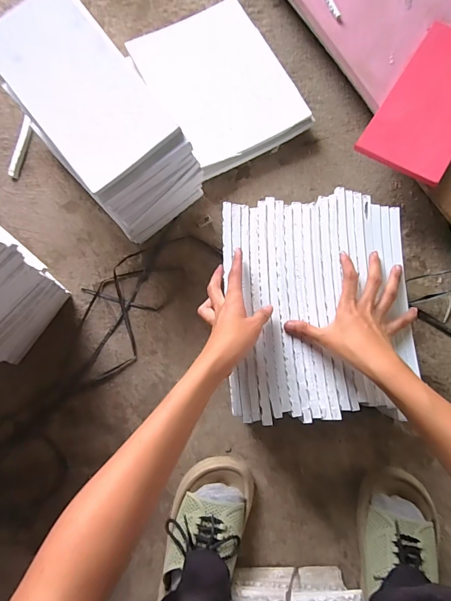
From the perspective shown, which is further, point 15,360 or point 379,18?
point 379,18

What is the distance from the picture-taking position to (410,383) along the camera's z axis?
32.6cm

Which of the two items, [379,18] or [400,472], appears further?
[379,18]

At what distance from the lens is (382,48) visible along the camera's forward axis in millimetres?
593

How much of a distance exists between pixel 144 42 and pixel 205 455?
27.32 inches

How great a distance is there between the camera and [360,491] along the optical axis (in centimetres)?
51.6

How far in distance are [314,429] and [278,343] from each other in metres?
0.185

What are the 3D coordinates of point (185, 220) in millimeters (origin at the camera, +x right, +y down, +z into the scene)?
(-67, -132, 603)

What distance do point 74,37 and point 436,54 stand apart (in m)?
0.539

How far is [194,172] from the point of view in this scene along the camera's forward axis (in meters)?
0.517

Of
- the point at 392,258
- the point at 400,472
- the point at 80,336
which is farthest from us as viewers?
the point at 80,336

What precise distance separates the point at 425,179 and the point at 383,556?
511mm

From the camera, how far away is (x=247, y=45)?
0.610m

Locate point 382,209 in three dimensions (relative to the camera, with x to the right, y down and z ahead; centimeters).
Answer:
(20.3, -11.7, 46.5)

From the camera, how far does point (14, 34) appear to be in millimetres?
462

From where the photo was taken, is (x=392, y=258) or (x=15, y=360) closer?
(x=392, y=258)

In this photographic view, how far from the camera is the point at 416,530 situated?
0.456 meters

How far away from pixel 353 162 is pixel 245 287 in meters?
0.339

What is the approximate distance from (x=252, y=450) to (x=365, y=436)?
0.169 meters

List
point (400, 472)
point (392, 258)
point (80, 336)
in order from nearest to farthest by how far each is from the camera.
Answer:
1. point (392, 258)
2. point (400, 472)
3. point (80, 336)

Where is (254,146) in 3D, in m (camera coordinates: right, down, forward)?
(0.047, -0.252, 0.592)

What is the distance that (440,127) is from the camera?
545 mm

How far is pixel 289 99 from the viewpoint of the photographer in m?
0.596
